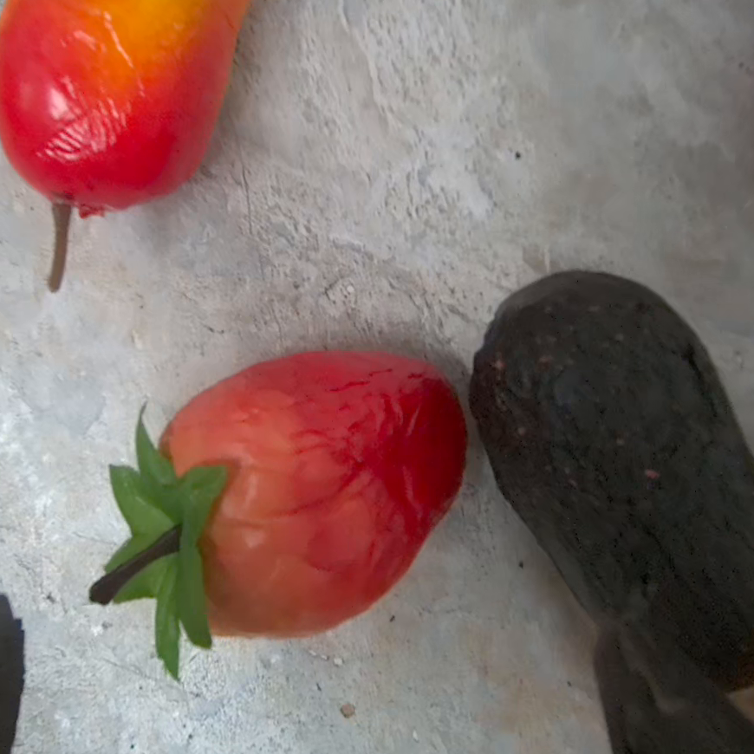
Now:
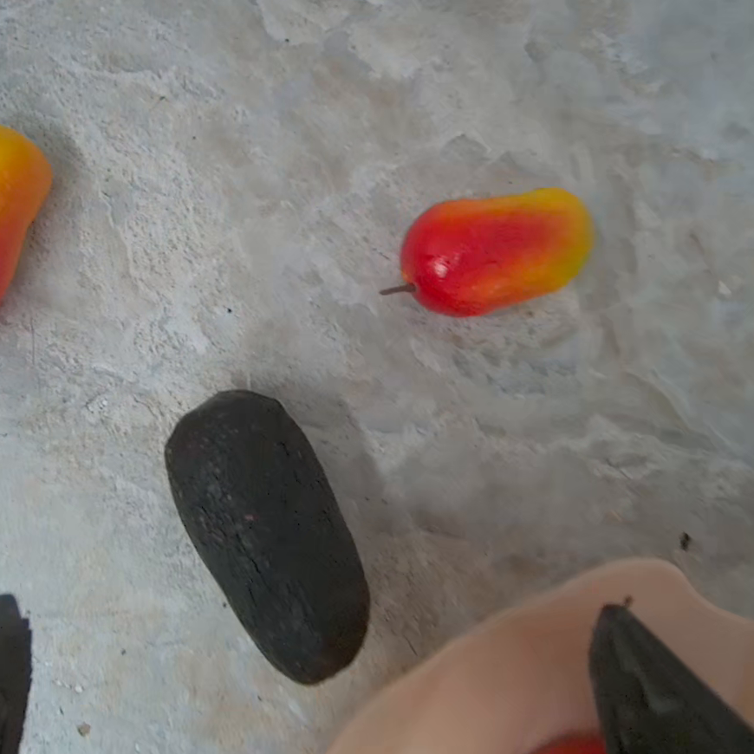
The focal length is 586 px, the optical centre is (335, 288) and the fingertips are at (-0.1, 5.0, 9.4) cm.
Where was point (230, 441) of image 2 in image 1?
[615, 352]
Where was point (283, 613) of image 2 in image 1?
[701, 608]
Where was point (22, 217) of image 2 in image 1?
[239, 3]
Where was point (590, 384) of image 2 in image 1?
out of view
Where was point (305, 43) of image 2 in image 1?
out of view
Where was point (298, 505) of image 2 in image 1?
[719, 453]
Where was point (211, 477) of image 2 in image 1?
[588, 406]
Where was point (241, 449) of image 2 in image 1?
[633, 364]
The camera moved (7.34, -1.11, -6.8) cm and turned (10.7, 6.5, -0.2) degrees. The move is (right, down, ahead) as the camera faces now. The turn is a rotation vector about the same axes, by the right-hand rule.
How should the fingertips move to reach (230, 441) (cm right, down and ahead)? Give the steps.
Match in image 1: (615, 352)
Lens distortion: small
Without the rotation = (615, 352) rotated by (-10.7, -6.5, 0.2) degrees = (545, 462)
Shift in x = 545 − 230 = 315 px
Pixels from centre = 545 − 335 = 210 px
Depth = (focal length × move right − pixels from centre × move ahead) / shift = (586 × 7.34 − 210 × (-6.8)) / 315 = (4301.24 − (-1428)) / 315 = 5729.24 / 315 = 18.2 cm
Right of the camera ≈ -3.3 cm
Down from the camera ≈ 4.4 cm
From the fingertips = (right, down, depth) − fingertips = (-3.3, 4.4, 18.2) − (-0.1, 5.0, 9.4) = (-3.2, -0.6, 8.8) cm
Is that point where the fingertips would close? no
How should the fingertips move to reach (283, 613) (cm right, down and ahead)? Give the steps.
Match in image 1: (701, 608)
Lens distortion: small
Without the rotation = (701, 608) rotated by (-10.7, -6.5, 0.2) degrees = (652, 741)
Shift in x = 652 − 283 = 369 px
Pixels from centre = 652 − 335 = 317 px
Depth = (focal length × move right − pixels from centre × move ahead) / shift = (586 × 7.34 − 317 × (-6.8)) / 369 = (4301.24 − (-2155.6)) / 369 = 6456.84 / 369 = 17.5 cm
Right of the camera ≈ -1.5 cm
Down from the camera ≈ 9.0 cm
From the fingertips = (right, down, depth) − fingertips = (-1.5, 9.0, 17.5) − (-0.1, 5.0, 9.4) = (-1.4, 4.0, 8.1) cm
Is that point where the fingertips would close? no
